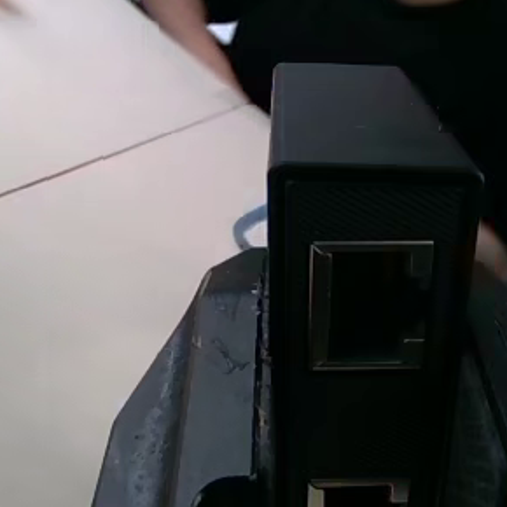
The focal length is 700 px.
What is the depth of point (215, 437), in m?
0.060
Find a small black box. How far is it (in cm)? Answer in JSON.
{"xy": [373, 191], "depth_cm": 6.7}
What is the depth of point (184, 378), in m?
0.068
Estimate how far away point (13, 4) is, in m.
0.522
